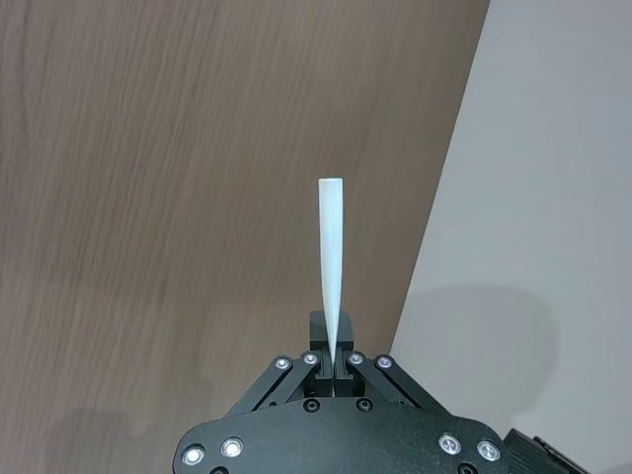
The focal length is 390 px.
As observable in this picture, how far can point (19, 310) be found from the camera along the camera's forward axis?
0.22 m

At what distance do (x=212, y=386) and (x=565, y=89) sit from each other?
64.5 cm

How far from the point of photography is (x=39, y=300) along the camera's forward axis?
0.738ft

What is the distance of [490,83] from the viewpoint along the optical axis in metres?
0.66

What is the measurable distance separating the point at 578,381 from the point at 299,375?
22.86 inches

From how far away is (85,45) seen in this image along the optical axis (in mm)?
208

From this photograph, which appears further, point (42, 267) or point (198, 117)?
point (198, 117)

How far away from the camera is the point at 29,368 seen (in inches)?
9.08

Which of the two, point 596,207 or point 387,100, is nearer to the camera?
point 387,100

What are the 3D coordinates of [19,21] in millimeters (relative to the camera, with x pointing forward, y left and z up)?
(184, 141, 104)

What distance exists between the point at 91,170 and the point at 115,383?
0.515 ft

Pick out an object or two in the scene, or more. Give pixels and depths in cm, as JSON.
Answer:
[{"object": "white straw", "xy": [329, 257], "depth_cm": 15.7}]

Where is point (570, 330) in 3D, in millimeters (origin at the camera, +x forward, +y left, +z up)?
(563, -374, -134)

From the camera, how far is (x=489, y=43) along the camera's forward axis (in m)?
0.66

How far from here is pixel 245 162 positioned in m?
0.33

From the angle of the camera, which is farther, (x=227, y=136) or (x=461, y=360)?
(x=461, y=360)

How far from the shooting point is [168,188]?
275 mm

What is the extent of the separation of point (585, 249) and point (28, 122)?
654mm
